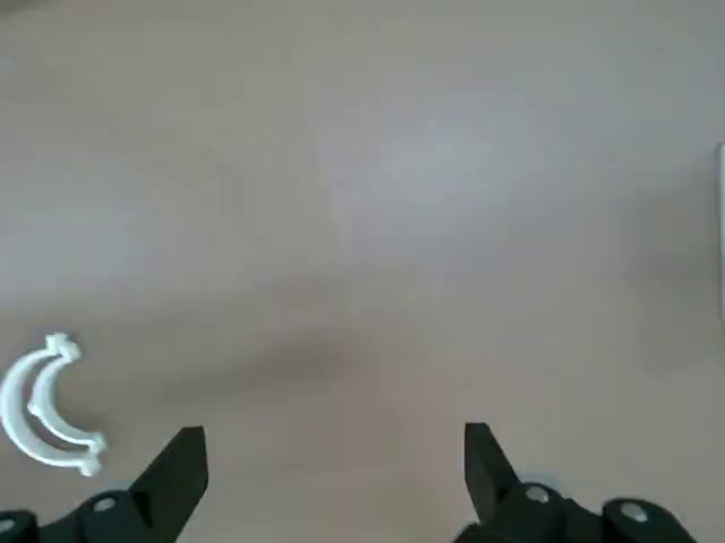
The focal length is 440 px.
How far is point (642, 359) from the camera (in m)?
0.587
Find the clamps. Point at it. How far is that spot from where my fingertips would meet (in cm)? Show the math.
Where the fingertips would meet: at (339, 426), depth ≈ 15.6 cm
Clamps: at (40, 408), depth ≈ 58.7 cm
Forward = object depth - fingertip depth = 58.7 - 15.6 = 43.1 cm
Right of the fingertips ≈ -42.9 cm
Down from the fingertips ≈ 12.9 cm
Distance = sqrt(forward^2 + right^2 + down^2) = sqrt(43.1^2 + (-42.9)^2 + 12.9^2) = 62.2 cm
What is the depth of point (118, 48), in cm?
55.7
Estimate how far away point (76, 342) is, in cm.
59.2
